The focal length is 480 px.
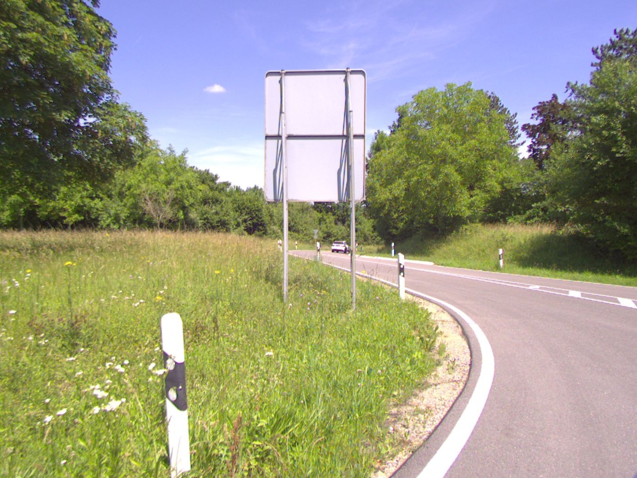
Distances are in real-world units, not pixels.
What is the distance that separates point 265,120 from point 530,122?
161 ft

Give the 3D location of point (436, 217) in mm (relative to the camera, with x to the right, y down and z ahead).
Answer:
(9254, -1686, 38674)

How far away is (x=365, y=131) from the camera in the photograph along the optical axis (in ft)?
30.9

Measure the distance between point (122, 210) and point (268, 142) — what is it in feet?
126

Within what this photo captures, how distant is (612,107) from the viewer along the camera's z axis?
20.3 metres

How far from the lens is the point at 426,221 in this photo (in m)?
38.7

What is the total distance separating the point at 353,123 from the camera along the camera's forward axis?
31.0ft

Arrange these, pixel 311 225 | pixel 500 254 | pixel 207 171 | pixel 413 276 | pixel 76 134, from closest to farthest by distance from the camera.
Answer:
1. pixel 76 134
2. pixel 413 276
3. pixel 500 254
4. pixel 207 171
5. pixel 311 225

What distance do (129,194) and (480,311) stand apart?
38558mm

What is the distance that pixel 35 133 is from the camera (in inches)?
489

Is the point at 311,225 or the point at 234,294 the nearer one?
the point at 234,294

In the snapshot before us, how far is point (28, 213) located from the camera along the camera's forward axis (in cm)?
4679

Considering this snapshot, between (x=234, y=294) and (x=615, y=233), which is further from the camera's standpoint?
(x=615, y=233)

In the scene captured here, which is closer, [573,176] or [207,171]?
[573,176]

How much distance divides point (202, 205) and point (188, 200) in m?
6.17

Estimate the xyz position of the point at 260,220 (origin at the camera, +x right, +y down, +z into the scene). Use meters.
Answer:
(-7.53, -2.23, 60.55)

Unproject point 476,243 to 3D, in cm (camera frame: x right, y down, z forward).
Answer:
(994, 28, 3108)

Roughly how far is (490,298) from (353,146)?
15.4ft

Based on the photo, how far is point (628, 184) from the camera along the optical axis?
20.5 meters

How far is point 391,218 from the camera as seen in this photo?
46351 mm

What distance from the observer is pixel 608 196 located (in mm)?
20509

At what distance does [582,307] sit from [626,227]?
11682mm

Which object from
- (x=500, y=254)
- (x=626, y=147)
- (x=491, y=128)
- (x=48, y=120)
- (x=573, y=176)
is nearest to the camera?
(x=48, y=120)
